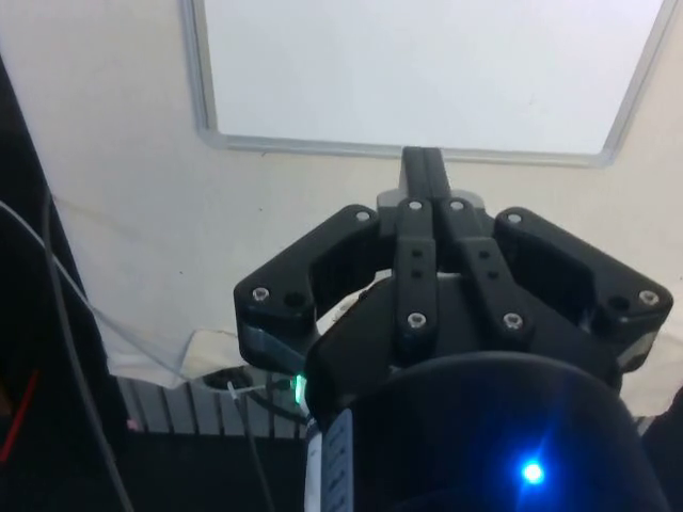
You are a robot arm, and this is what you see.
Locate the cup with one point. I can't find the cup in this picture.
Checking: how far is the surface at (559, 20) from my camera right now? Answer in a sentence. Looking through the camera, the surface at (559, 20) is about 53.0 cm away.
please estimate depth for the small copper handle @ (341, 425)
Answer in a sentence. No small copper handle in view, so I can't say.
